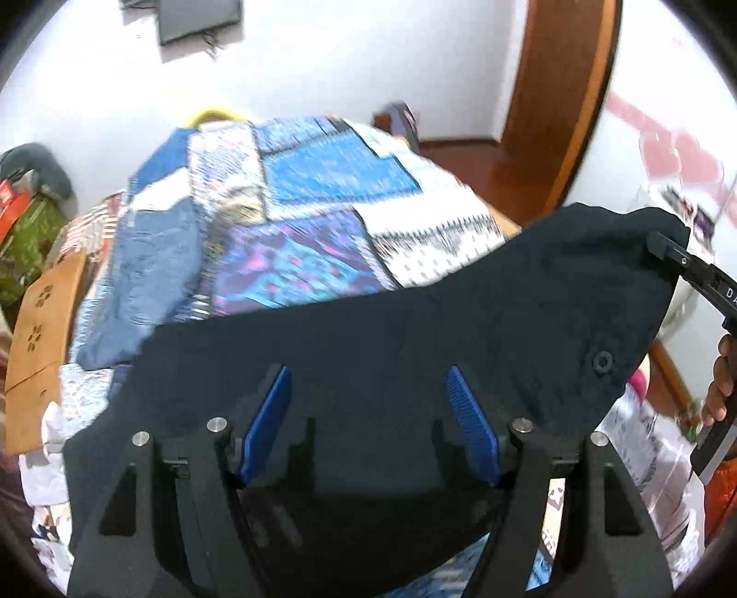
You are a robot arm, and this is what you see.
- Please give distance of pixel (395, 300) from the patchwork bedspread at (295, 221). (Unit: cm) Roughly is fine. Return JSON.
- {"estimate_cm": 20}
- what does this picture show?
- A black garment laid out on a bed with a patchwork cover, with one end pinched by a hand-held gripper on the right.
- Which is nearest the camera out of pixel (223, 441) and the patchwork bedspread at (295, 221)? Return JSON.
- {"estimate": "pixel (223, 441)"}
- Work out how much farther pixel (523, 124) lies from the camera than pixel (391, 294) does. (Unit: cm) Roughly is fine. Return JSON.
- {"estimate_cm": 141}
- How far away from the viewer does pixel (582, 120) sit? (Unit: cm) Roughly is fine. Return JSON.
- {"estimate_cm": 79}
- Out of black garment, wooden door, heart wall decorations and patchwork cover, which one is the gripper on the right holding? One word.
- Garment
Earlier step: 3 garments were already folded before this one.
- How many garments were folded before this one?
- 3 garments were folded before this one.
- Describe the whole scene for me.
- A bedroom seen from above a bed, with a patchwork-patterned cover in blues, white and purple. A black piece of clothing is spread across the front, and a gripper on the right is lifting one end of it. Behind are white walls, a brown door and pink heart decorations on the right.
